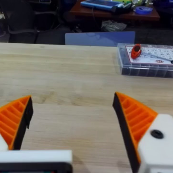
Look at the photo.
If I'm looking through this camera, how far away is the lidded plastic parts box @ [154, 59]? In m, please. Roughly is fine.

about 0.51 meters

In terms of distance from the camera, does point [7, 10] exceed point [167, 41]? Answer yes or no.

no

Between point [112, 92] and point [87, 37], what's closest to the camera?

point [112, 92]

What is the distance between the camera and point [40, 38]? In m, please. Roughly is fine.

about 1.49 meters

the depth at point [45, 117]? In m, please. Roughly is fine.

about 0.37 meters

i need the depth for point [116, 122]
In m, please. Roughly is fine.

about 0.37 meters

